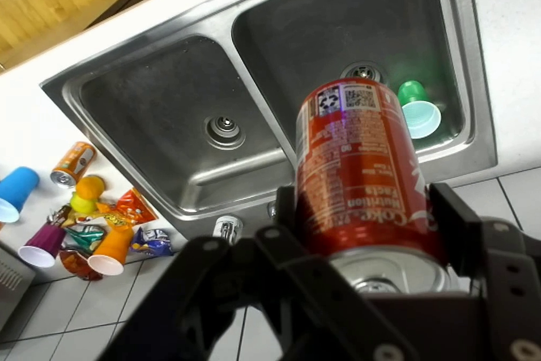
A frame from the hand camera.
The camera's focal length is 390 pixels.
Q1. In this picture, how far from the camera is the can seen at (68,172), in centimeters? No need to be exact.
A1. Around 86 centimeters

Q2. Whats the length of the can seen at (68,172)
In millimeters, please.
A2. Around 115 millimeters

